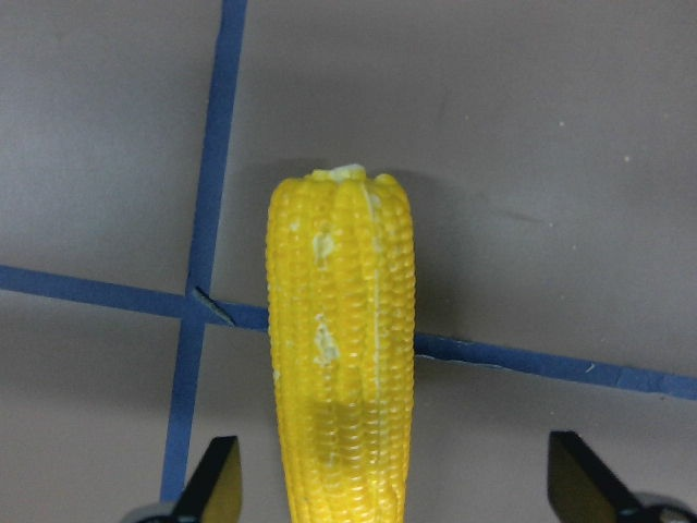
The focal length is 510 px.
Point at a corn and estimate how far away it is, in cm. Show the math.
Location: (343, 349)
Edge pixels: (270, 344), (413, 344)
Size in pixels = 413 - 270 = 143 px
Actual size ≈ 5.1 cm
Depth = focal length * actual size / size in pixels = 510 * 5.1 / 143 = 18.2 cm
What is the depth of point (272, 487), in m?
0.227
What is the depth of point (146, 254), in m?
0.205
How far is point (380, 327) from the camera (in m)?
0.171
